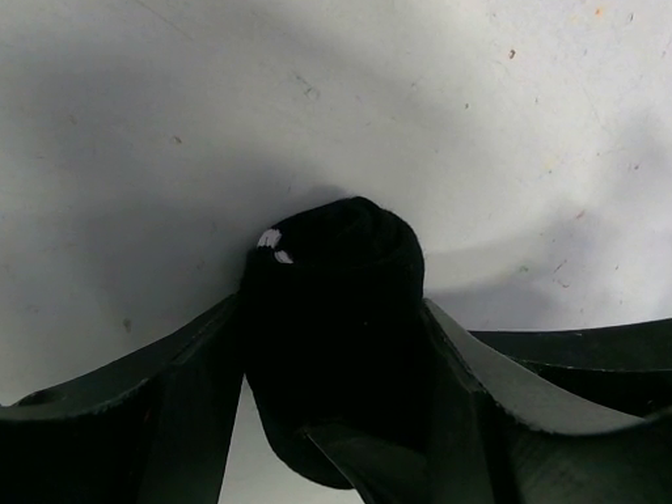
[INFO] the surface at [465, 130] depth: 17.0 cm
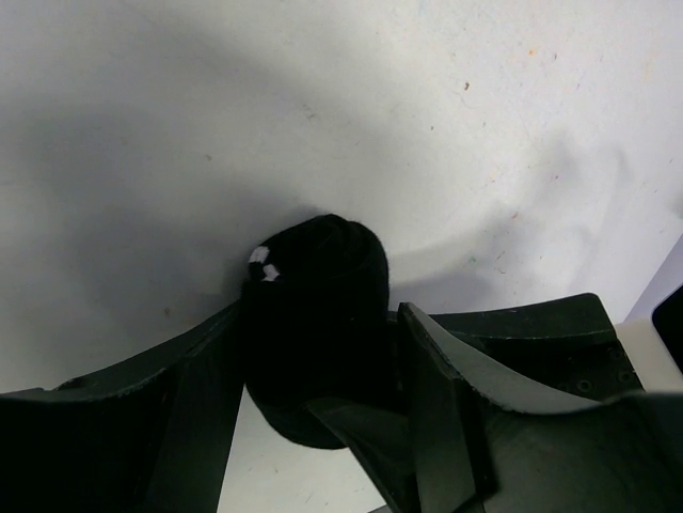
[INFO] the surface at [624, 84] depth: 25.6 cm
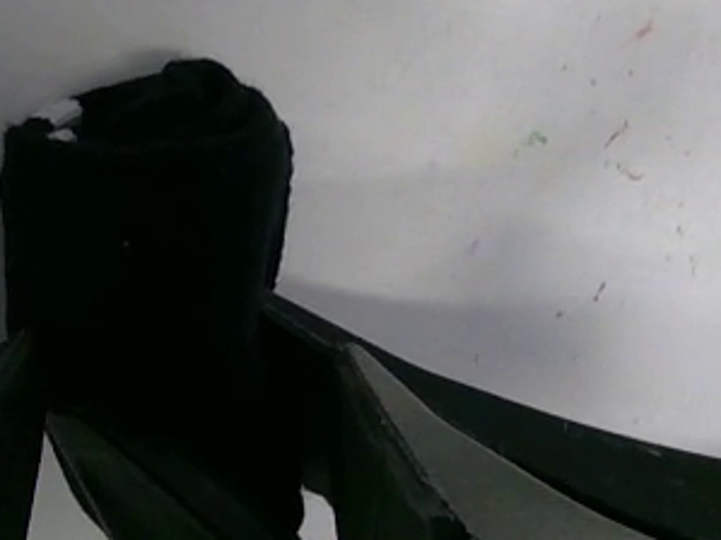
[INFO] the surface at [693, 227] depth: 30.3 cm
